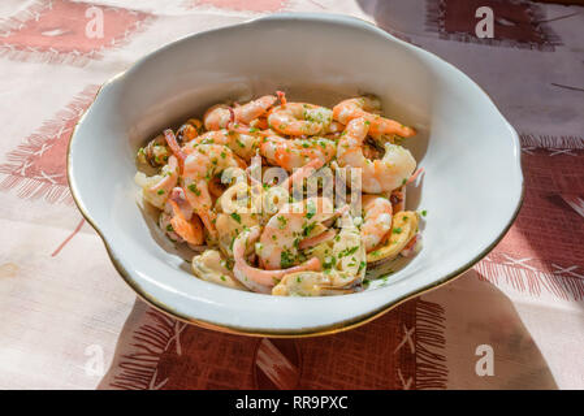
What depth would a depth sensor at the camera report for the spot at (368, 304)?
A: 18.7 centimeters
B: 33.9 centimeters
A
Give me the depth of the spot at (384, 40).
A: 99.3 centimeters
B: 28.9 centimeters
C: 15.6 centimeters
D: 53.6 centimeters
B
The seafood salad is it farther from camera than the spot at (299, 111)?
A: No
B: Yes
A
